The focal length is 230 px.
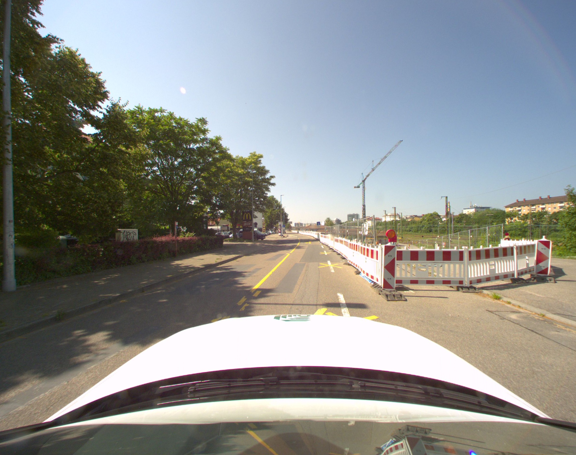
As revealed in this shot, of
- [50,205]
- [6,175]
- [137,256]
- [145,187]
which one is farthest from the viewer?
[145,187]

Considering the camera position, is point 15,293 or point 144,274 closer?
point 15,293

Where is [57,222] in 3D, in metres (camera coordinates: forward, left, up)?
(8.41, 8.55, 0.20)

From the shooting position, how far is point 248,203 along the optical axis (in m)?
33.7

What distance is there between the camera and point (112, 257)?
29.2 ft

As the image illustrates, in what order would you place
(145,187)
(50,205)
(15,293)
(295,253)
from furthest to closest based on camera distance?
(145,187), (295,253), (50,205), (15,293)

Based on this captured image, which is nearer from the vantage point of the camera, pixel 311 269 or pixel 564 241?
pixel 311 269

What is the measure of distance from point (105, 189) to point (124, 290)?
5.34 metres

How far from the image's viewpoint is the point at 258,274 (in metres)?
8.12

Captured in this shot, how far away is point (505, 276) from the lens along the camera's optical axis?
6243mm

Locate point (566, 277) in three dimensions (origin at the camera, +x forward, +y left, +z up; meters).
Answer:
(6.78, -8.47, -1.49)

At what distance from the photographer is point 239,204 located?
3295cm

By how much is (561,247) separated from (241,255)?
25252 millimetres

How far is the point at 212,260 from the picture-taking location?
1189cm

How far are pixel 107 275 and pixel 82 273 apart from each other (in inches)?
31.0

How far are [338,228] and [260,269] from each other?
976 centimetres

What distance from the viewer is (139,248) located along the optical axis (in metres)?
10.3

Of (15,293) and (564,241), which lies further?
(564,241)

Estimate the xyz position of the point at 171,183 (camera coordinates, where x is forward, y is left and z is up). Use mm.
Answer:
(21940, 11313, 4197)

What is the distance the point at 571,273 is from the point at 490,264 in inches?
92.6

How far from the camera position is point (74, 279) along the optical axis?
7079 millimetres

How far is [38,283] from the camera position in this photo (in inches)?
251

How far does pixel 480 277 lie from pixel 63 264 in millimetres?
12200
